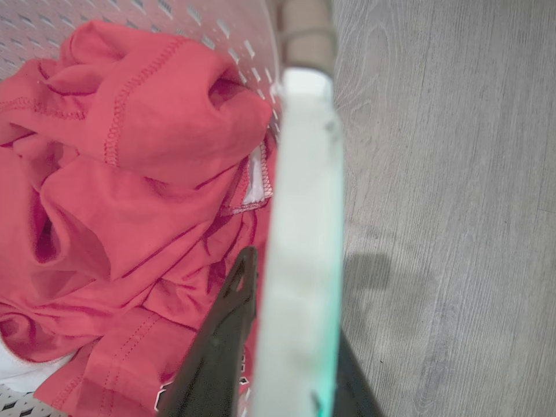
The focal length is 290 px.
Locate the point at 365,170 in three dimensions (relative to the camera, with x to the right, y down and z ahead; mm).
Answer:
(117, -51, 390)

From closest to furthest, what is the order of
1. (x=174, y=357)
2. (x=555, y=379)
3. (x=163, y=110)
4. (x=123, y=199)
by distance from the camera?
1. (x=163, y=110)
2. (x=123, y=199)
3. (x=174, y=357)
4. (x=555, y=379)

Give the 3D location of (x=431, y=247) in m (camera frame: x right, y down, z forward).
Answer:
(0.201, 0.051, 0.381)

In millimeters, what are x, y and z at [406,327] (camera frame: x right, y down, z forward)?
(166, 154, 375)

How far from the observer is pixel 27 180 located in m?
0.12

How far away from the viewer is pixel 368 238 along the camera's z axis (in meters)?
0.38

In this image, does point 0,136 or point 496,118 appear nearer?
point 0,136

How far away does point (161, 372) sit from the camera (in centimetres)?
13.8

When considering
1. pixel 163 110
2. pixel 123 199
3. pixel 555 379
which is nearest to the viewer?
pixel 163 110

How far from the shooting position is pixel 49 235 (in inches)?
5.24

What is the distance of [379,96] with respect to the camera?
0.40m

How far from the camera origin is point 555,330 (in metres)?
0.37

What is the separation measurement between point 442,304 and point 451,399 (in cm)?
12.4

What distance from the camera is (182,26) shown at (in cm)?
11.9

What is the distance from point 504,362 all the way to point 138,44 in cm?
51.2

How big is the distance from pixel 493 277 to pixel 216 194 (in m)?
0.41

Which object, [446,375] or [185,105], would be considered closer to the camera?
[185,105]

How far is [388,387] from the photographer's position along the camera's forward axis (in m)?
0.36

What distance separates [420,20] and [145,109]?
462 mm

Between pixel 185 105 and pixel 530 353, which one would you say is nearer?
pixel 185 105

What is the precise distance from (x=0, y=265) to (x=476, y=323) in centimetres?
48.0

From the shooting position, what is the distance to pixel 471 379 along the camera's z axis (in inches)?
14.60

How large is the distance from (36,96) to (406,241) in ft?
1.28
